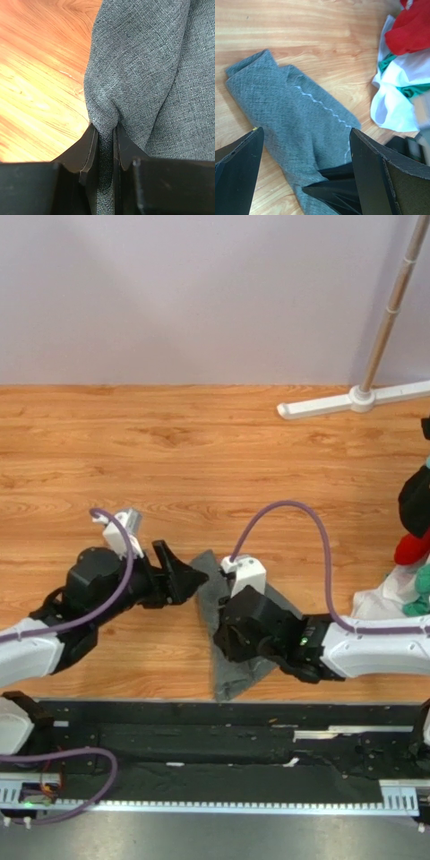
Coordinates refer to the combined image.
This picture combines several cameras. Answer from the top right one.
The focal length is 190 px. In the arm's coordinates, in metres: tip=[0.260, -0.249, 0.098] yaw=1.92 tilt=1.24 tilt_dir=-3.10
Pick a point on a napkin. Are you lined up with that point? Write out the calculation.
Napkin: at (293, 107)
Spot straight below the gripper: (252, 140)
Offset right in the image ≈ 0.037 m
Offset up in the image ≈ 0.041 m
Image right, in the arm's axes = (cos(yaw), sin(yaw)) = (cos(1.92), sin(1.92)) = (-0.342, 0.940)
Image up, in the arm's axes = (-sin(yaw), cos(yaw)) = (-0.940, -0.342)
Move = offset right * image right + offset up * image up = 0.037 * (-0.342, 0.940) + 0.041 * (-0.940, -0.342) = (-0.051, 0.021) m
Target = tip + move = (0.260, -0.249) + (-0.051, 0.021) = (0.209, -0.228) m
Length of the move = sqrt((-0.051)^2 + 0.021^2) = 0.055 m
Lined up (within 0.02 m)? 0.055 >= 0.02, so no
